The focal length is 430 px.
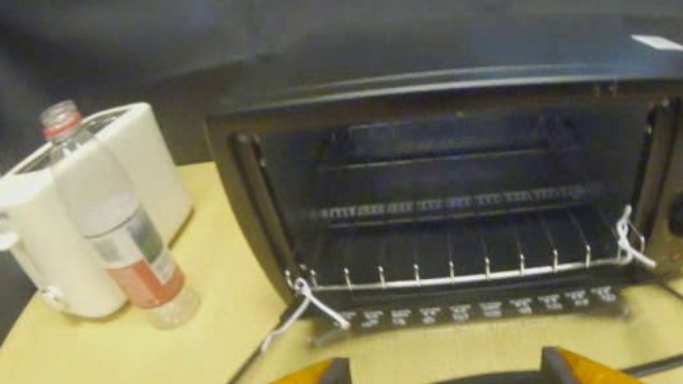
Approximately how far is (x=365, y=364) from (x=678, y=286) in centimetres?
26.8

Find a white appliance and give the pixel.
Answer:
(55, 243)

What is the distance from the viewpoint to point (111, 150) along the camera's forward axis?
0.40m

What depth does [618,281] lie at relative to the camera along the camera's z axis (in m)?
0.27

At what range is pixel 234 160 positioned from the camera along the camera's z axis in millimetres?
249

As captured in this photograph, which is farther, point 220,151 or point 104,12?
point 104,12

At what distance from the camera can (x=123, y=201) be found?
313 mm

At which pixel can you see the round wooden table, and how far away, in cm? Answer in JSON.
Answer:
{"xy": [119, 367], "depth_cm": 33.2}

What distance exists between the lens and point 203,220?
0.53m

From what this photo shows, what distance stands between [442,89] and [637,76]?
0.364ft

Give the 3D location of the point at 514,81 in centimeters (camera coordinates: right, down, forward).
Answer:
(8.7, -6.4, 19.3)

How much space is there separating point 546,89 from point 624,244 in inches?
6.10

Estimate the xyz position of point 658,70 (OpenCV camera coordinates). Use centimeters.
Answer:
(18.0, -8.2, 18.2)

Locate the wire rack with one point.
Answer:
[458, 256]

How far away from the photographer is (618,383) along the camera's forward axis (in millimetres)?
97

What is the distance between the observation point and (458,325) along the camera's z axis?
0.30m

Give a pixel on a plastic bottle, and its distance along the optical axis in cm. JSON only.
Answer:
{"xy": [119, 223], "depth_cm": 31.1}

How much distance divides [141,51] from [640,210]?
676 millimetres

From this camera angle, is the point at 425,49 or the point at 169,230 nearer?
the point at 425,49

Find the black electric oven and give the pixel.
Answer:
[486,184]

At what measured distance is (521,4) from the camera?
467mm

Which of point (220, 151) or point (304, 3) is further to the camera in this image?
point (304, 3)
